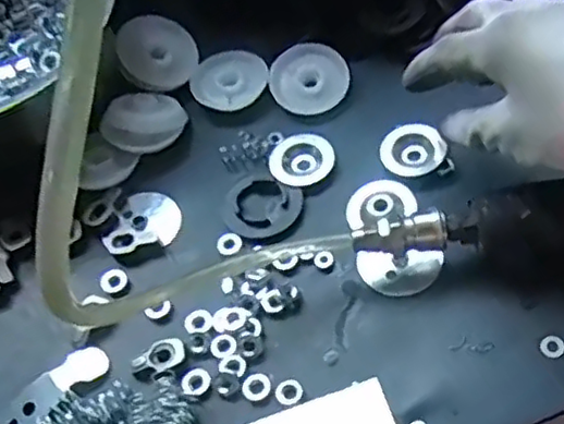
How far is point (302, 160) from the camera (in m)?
0.43
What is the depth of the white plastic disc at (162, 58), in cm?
45.6
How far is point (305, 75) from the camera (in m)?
0.45
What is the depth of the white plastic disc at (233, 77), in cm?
45.7
